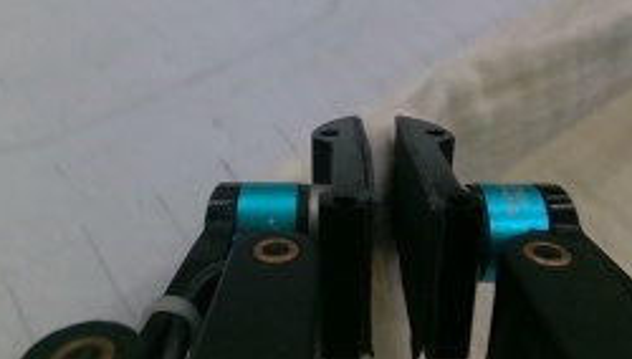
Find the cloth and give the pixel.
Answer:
(597,74)

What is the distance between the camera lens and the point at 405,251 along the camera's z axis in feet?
0.308

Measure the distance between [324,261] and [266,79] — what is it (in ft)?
0.335

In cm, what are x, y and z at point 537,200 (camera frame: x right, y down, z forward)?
(3.3, 0.3, 8.2)

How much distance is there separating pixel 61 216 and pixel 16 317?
2.6 cm

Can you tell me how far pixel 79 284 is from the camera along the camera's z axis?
0.131 meters

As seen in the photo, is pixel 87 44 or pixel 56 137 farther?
pixel 87 44

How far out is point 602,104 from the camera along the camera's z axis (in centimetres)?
18.0

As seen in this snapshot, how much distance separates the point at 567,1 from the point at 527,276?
0.186 m

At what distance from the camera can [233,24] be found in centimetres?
18.5

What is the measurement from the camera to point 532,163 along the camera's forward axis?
0.170m

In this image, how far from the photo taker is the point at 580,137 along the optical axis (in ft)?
0.575

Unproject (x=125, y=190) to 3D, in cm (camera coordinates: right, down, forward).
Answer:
(-5.0, 0.3, 14.6)

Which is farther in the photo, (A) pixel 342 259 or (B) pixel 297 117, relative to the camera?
(B) pixel 297 117

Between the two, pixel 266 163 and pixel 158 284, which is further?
pixel 266 163

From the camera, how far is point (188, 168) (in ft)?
0.497

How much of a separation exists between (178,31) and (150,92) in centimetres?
2.8

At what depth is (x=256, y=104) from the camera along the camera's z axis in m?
0.167
